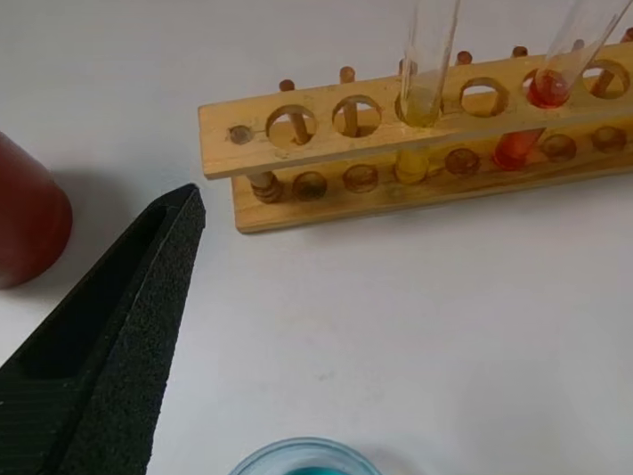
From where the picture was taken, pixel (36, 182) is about 32 cm away.
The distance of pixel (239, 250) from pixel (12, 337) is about 13 cm.
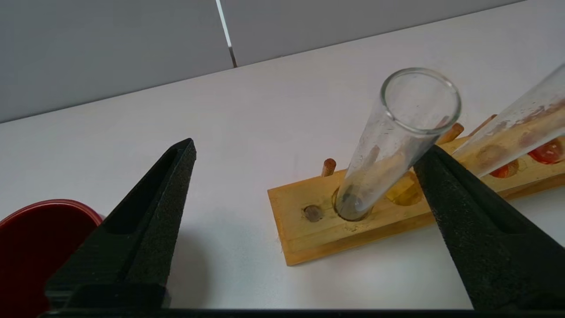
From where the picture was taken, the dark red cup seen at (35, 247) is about 18 cm away.
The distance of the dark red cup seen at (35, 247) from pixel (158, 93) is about 19 cm.
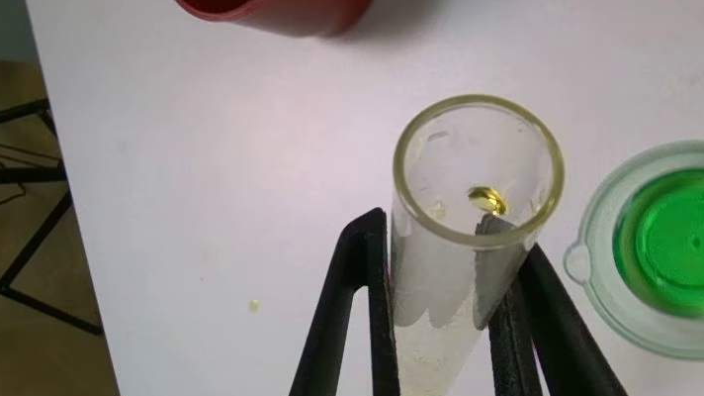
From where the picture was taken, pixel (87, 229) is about 50 cm away.
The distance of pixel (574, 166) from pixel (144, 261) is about 31 cm.
